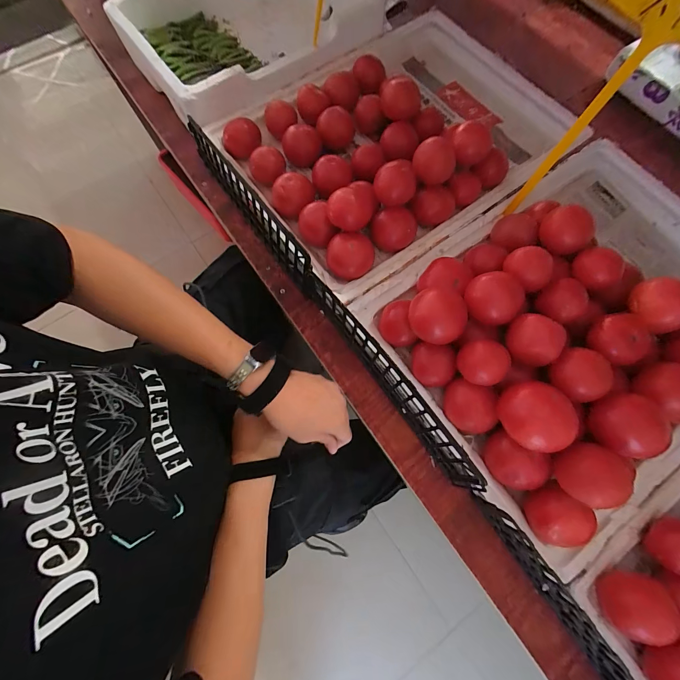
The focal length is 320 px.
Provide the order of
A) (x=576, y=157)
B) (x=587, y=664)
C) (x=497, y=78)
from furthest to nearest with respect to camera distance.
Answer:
(x=497, y=78)
(x=576, y=157)
(x=587, y=664)

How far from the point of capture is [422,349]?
46.4 cm

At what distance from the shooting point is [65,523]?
8.12 inches

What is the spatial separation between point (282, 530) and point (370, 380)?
258mm

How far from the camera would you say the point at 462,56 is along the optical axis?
24.64 inches

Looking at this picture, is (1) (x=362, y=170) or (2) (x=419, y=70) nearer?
(1) (x=362, y=170)

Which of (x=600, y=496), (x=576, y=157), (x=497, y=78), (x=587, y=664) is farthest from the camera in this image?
(x=497, y=78)

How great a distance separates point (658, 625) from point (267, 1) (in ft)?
4.066

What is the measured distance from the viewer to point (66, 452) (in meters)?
0.224

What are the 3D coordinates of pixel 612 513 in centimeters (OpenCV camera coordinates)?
(34.8, 22.2, 40.4)

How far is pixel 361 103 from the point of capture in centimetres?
60.1

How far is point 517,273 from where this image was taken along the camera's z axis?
0.441 metres

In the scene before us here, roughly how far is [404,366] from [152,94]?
0.745m

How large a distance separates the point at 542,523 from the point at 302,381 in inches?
13.65

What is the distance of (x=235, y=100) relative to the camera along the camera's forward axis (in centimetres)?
57.8

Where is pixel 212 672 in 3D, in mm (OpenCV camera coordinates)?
(-108, 283, 271)

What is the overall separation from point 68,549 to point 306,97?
72.6 centimetres

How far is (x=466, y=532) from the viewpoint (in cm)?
45.7

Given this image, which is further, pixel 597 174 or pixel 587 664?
pixel 597 174

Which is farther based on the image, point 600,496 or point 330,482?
point 330,482

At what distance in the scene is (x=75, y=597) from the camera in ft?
0.619

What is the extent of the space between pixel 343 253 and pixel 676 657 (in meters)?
0.622

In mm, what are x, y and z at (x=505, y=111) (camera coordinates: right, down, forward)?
(327, -449, 623)
